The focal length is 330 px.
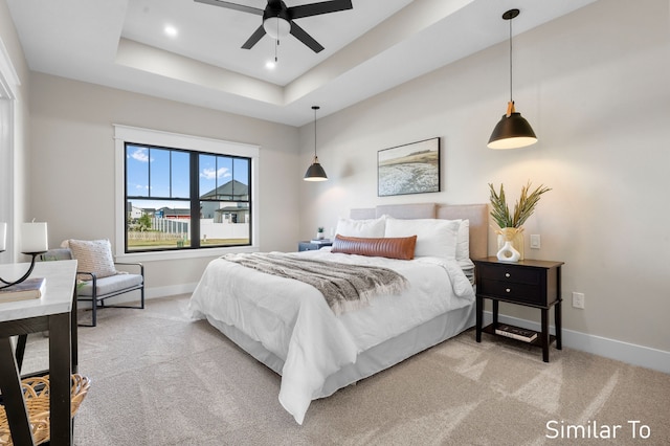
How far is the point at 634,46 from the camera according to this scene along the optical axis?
8.19 ft

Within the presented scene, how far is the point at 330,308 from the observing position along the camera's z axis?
2.07m

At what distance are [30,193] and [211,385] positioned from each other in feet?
10.8

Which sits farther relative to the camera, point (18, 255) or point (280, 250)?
point (280, 250)

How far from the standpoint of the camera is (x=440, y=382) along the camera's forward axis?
7.35ft

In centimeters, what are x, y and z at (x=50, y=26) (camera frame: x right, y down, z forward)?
(-253, -175, 293)

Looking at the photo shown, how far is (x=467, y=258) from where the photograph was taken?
10.9ft

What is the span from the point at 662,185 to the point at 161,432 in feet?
11.9

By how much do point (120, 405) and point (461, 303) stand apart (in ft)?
8.73

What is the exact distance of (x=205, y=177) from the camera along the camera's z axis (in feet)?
17.0

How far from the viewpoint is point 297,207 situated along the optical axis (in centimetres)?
606

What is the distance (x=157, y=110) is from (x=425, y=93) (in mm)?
3586

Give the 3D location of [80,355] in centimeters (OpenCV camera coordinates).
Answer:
(-209, 109, 270)

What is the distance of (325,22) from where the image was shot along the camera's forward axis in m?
3.36

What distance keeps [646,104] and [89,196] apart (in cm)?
564

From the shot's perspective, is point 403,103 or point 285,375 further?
point 403,103

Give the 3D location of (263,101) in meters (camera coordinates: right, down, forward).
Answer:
(-1.03, -1.76, 4.74)

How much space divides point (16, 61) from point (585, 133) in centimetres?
500

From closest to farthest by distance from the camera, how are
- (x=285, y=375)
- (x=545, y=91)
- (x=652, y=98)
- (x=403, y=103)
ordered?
(x=285, y=375) → (x=652, y=98) → (x=545, y=91) → (x=403, y=103)

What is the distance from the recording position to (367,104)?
468 cm

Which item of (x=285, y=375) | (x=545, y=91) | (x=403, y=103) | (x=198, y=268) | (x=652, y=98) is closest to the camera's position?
(x=285, y=375)

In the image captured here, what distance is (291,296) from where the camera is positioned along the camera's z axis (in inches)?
83.7
